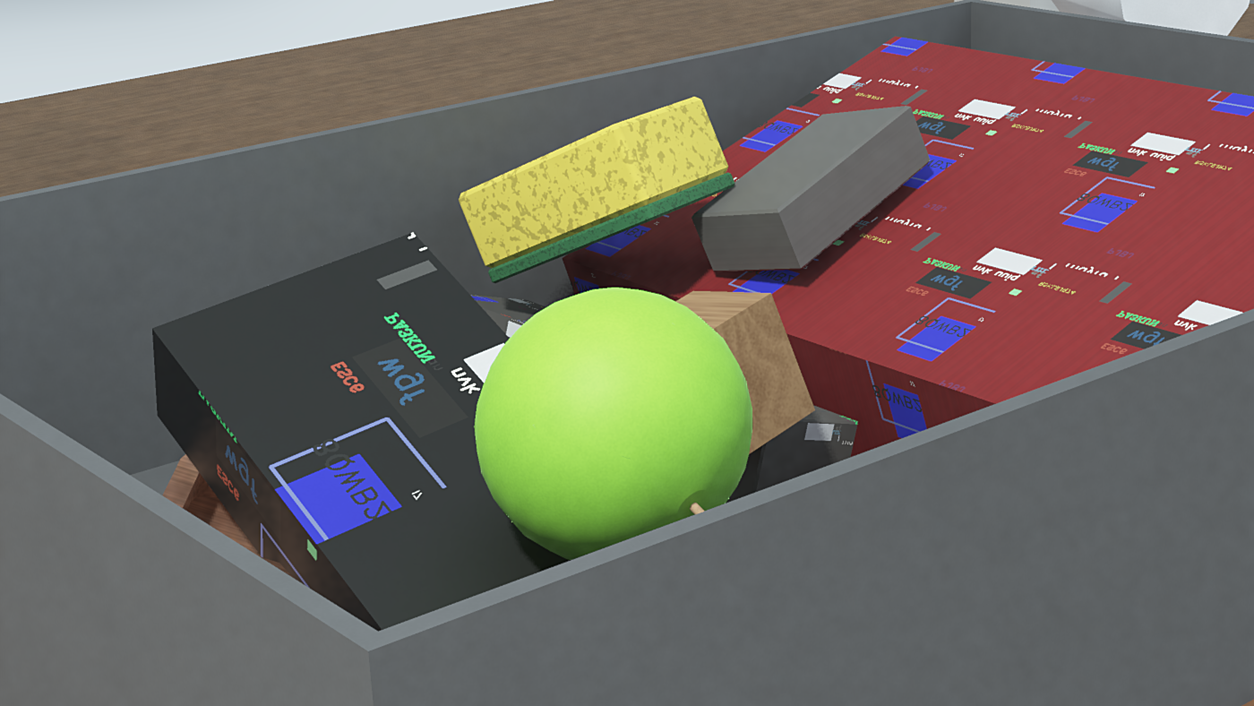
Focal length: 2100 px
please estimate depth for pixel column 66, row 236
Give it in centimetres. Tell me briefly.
Depth: 77.4cm.
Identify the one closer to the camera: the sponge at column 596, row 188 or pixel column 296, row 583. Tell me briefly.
It's pixel column 296, row 583.
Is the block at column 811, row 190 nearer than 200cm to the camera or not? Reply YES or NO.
YES
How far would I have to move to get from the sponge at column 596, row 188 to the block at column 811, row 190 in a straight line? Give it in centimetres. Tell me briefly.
Estimated: 8.0cm.
